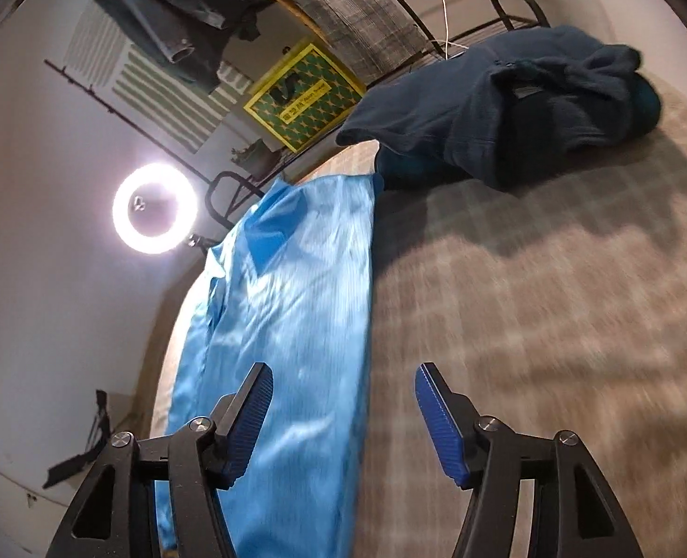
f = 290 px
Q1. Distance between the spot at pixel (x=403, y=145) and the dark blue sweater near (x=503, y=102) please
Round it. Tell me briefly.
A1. Close to 10 cm.

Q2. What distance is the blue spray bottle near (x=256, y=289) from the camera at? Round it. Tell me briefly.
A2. I don't see a blue spray bottle.

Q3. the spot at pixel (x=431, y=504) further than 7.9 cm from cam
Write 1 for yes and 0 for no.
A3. 1

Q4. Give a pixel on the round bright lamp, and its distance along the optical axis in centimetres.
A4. (x=155, y=208), 70 cm

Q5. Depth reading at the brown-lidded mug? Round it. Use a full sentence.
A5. I'd need a view that shows the brown-lidded mug, and this one doesn't.

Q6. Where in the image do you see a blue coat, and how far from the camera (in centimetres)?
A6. (x=296, y=309), 31 cm

